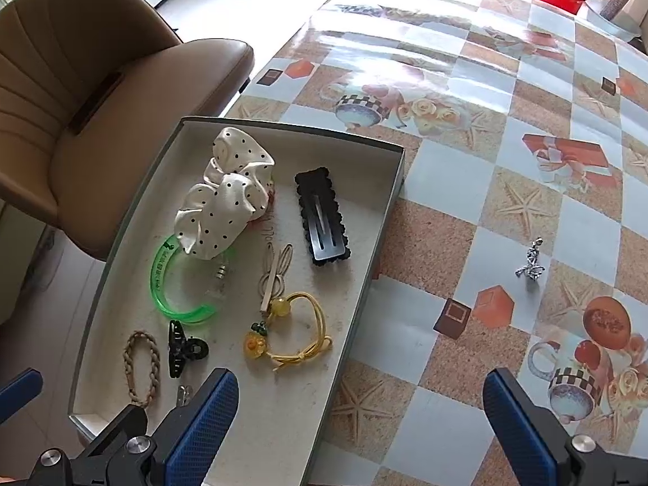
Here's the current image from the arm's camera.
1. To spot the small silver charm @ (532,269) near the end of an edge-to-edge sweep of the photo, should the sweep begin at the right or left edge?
left
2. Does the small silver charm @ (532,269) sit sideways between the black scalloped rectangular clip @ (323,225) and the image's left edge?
no
